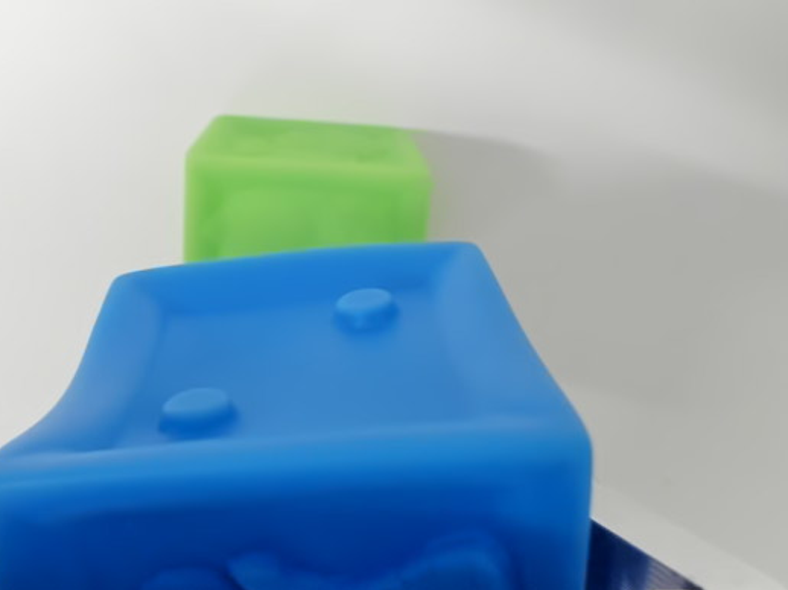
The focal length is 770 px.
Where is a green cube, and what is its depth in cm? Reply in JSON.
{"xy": [273, 184], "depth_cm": 16.5}
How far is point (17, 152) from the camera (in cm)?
21.4
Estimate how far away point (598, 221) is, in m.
0.218
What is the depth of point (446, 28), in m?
0.203
